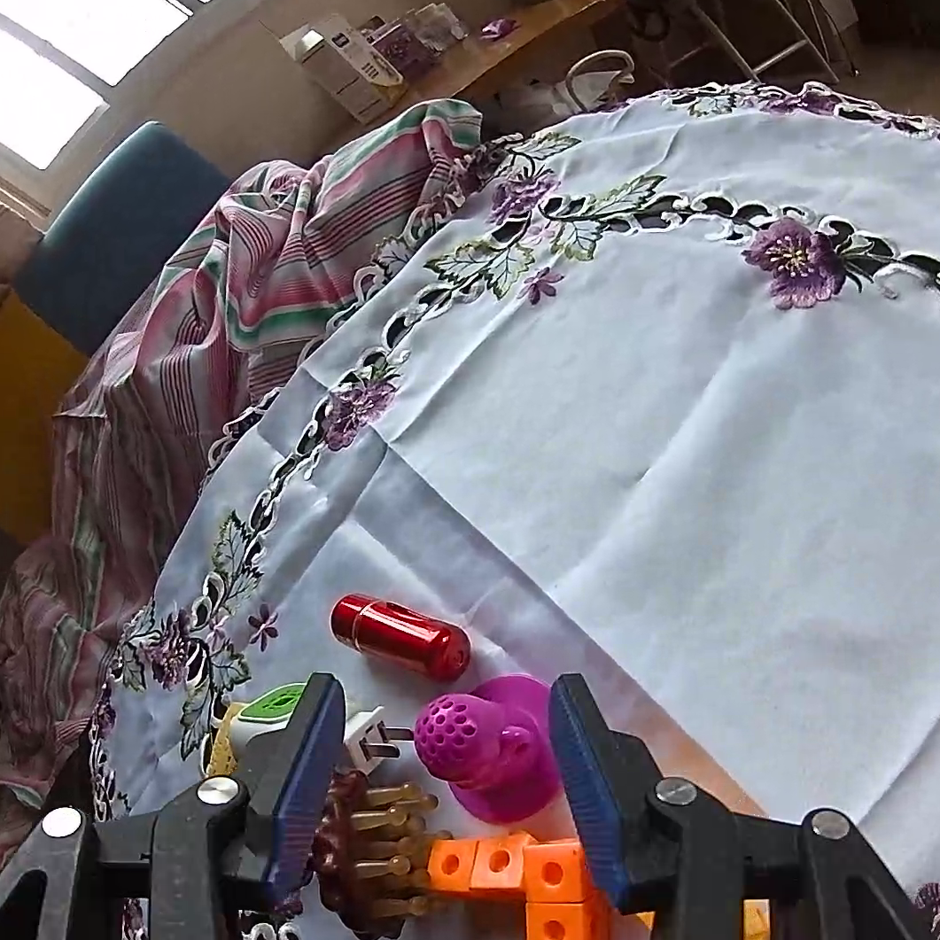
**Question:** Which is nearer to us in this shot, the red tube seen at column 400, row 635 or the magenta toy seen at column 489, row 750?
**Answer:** The magenta toy

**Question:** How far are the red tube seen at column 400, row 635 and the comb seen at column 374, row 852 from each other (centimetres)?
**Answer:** 9.1 centimetres

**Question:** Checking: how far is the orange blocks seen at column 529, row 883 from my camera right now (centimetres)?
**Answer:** 14.3 centimetres

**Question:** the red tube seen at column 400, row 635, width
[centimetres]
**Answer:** 2.3 centimetres

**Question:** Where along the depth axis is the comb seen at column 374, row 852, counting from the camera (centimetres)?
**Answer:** 15.7 centimetres

